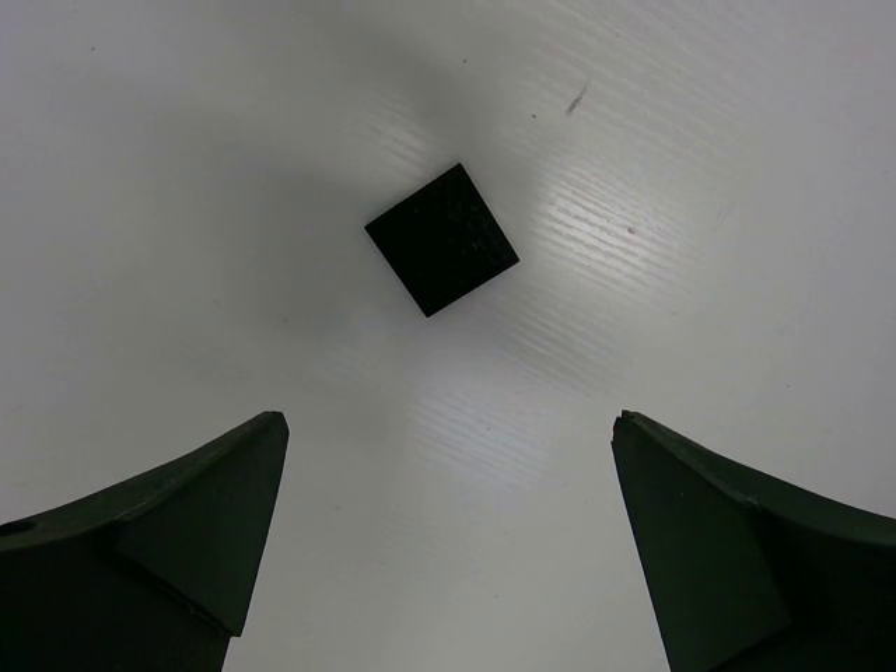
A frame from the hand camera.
**Question:** How far forward must the end effector still travel before its fingertips draw level with the square black lego located at column 440, row 238?
[A] 10.4 centimeters [B] 3.1 centimeters [C] 5.7 centimeters
**Answer:** [A]

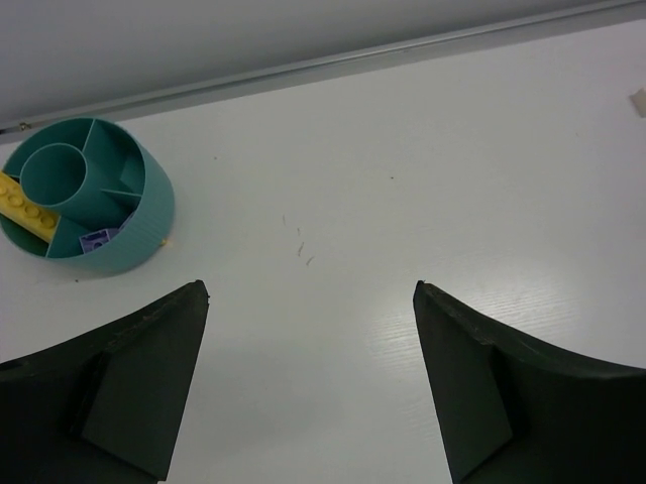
**Question:** How far forward must the end effector still travel before its fingertips draw level with the yellow lego located at column 32, row 217?
[A] 18.4 centimeters [B] 9.0 centimeters [C] 37.7 centimeters [D] 77.0 centimeters
**Answer:** [A]

